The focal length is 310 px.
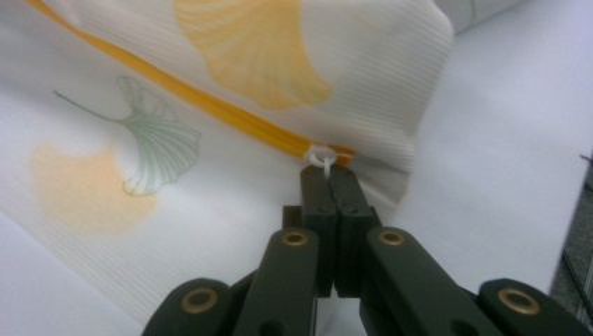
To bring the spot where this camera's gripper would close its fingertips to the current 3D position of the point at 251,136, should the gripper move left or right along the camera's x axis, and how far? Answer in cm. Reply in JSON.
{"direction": "left", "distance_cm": 2.8}

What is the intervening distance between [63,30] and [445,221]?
204 mm

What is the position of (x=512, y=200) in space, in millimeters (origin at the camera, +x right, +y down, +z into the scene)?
(100, 15, 140)

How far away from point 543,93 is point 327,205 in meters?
0.156

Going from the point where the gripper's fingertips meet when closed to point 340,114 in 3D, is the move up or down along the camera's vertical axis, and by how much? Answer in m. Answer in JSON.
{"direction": "up", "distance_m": 0.027}

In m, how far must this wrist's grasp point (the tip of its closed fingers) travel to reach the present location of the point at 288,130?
0.023

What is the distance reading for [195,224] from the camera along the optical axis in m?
0.125

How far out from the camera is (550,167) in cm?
14.6

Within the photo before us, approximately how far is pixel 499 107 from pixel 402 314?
0.148 meters

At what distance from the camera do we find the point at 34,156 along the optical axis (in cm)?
13.8

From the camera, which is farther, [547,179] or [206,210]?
[547,179]

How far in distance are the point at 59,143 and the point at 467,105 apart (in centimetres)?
19.9

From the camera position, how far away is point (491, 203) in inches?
5.46

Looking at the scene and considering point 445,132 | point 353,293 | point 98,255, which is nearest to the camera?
point 353,293

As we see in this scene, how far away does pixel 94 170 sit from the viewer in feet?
0.432

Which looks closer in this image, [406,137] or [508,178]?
[406,137]

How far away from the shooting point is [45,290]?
11.8 cm

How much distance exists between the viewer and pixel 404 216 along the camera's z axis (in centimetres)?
11.9

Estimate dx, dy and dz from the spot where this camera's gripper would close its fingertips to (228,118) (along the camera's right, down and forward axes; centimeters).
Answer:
(-3.7, -2.7, 1.5)

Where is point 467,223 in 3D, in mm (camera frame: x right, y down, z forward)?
(77, 25, 135)

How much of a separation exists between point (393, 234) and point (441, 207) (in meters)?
0.079

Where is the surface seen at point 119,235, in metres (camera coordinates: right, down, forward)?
(-0.074, 0.029, 0.127)

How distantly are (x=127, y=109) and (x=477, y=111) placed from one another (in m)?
0.169

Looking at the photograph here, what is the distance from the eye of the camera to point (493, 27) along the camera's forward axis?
176 millimetres

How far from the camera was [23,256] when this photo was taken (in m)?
0.122

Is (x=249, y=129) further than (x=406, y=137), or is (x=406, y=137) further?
(x=249, y=129)

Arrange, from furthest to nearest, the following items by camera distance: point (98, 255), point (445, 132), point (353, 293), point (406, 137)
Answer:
point (445, 132) → point (98, 255) → point (406, 137) → point (353, 293)
